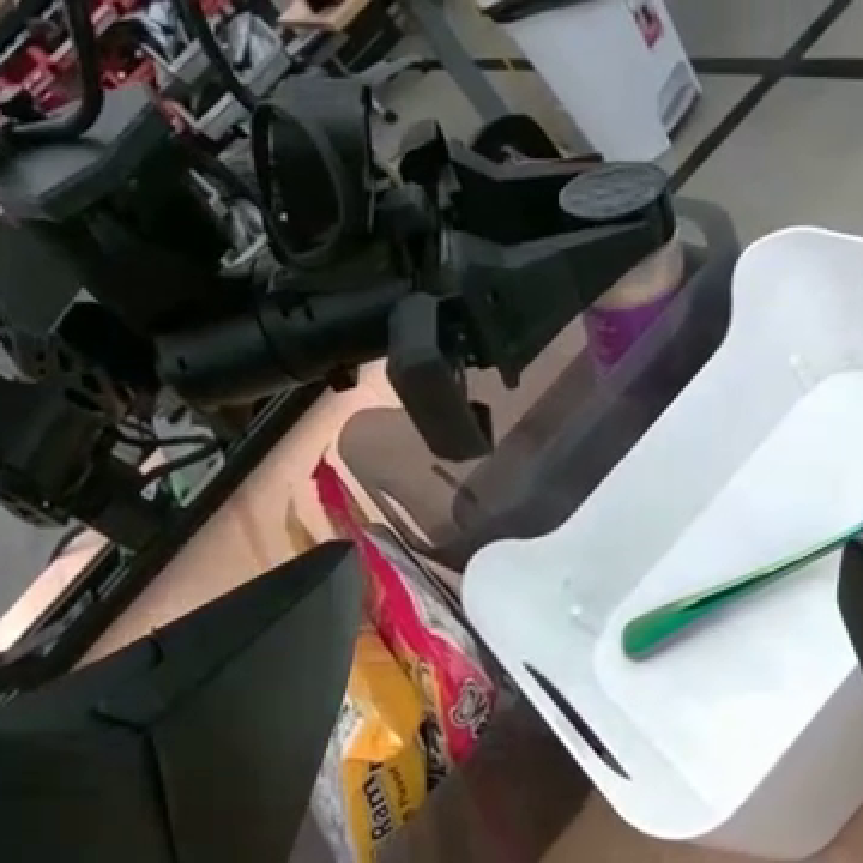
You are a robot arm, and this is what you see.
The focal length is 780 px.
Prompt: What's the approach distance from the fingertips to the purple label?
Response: 22.5 centimeters

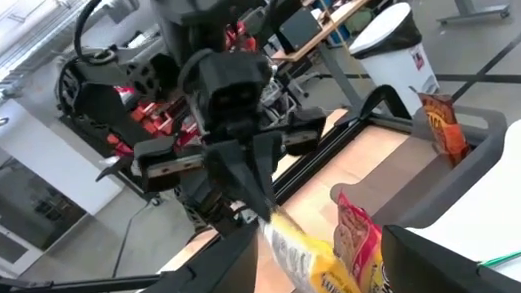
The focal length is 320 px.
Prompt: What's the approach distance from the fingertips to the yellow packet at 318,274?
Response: 9.2 centimeters

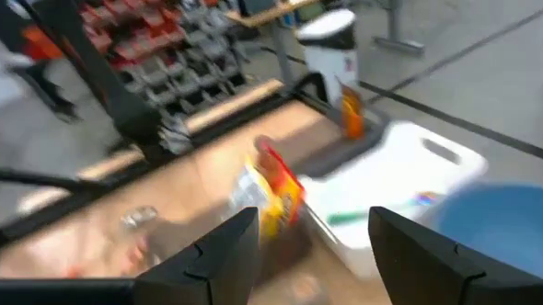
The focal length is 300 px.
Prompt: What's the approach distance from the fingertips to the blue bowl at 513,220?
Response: 18.6 centimeters

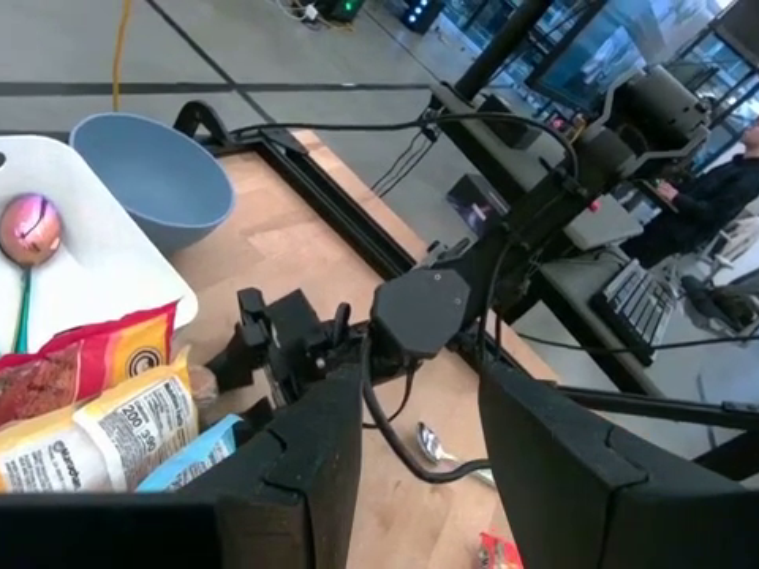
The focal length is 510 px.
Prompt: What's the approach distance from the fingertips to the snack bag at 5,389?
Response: 10.4 centimeters

